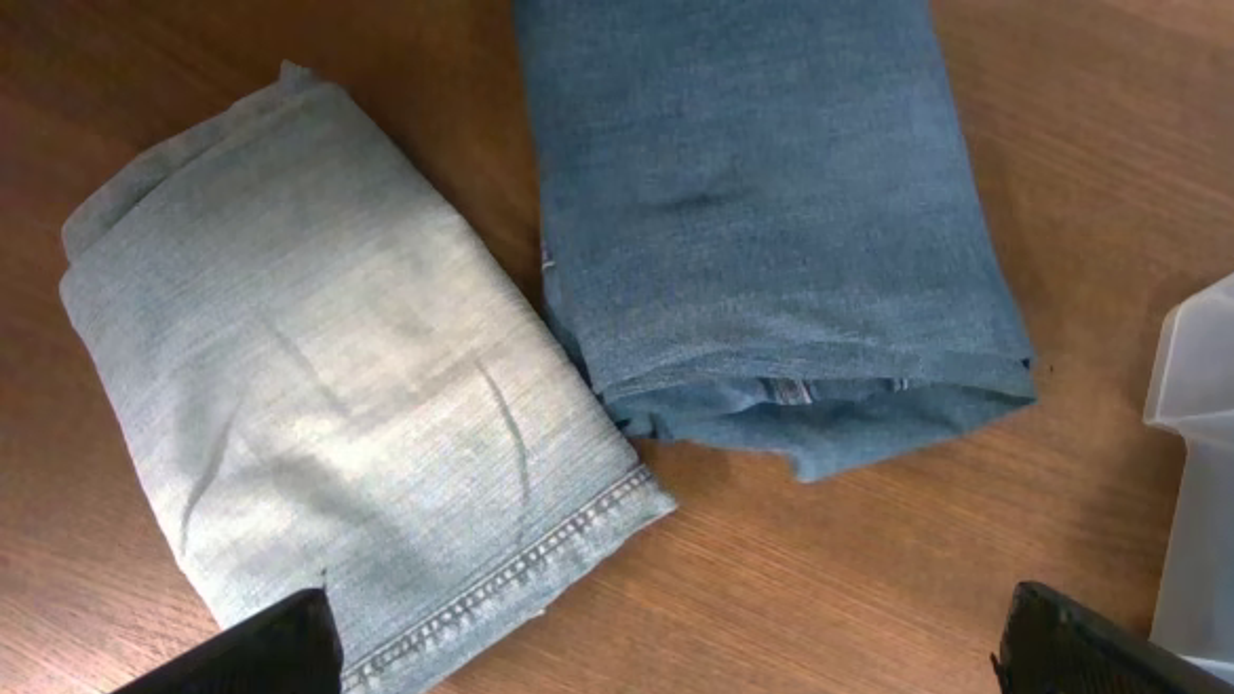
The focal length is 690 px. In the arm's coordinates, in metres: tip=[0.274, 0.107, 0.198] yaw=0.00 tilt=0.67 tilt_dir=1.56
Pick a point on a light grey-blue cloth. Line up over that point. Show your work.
Light grey-blue cloth: pixel (382, 454)
Spot straight below the gripper: (668, 559)
Error right in the image ~ -0.111 m
Error up in the image ~ 0.040 m
Image right, in the arm's axes = (cos(yaw), sin(yaw)) = (cos(0.00), sin(0.00)) = (1.000, 0.000)
Image up, in the arm's axes = (-sin(yaw), cos(yaw)) = (0.000, 1.000)
Move = error right * image right + error up * image up = -0.111 * (1.000, 0.000) + 0.040 * (0.000, 1.000) = (-0.111, 0.040) m
New position = tip + move = (0.274, 0.107) + (-0.111, 0.040) = (0.163, 0.147) m
Distance to move = sqrt((-0.111)**2 + 0.040**2) = 0.118 m
Lined up before the move (within 0.02 m)? 0.118 >= 0.02, so no
